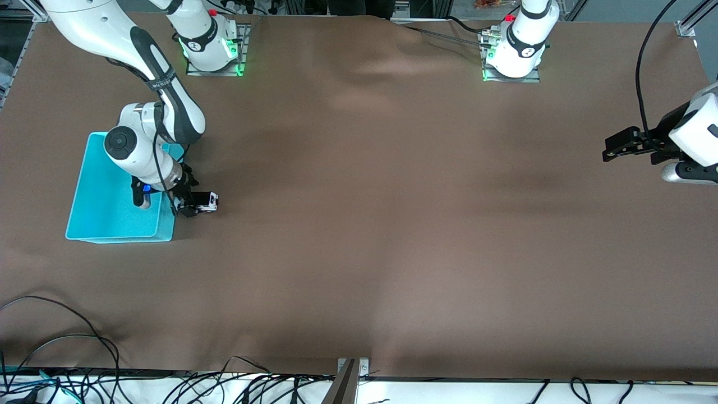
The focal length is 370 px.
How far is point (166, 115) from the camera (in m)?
0.80
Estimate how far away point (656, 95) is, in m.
1.23
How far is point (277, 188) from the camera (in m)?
1.12
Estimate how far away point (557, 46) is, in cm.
128.5
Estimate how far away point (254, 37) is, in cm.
129.7
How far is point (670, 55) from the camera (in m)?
1.28
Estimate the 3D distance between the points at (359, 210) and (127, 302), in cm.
69.7
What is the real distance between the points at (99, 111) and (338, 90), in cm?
79.5
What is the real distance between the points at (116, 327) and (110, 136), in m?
0.55
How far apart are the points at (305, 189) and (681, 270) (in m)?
1.11
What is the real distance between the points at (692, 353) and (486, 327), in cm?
55.1
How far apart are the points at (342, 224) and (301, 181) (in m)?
0.19
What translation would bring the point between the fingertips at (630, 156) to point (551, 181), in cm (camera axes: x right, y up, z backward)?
8.4, -2.1, -44.2
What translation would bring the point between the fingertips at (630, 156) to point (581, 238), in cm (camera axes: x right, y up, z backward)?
14.5, -19.0, -38.6
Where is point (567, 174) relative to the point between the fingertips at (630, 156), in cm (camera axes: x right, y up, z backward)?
13.7, 0.2, -44.6
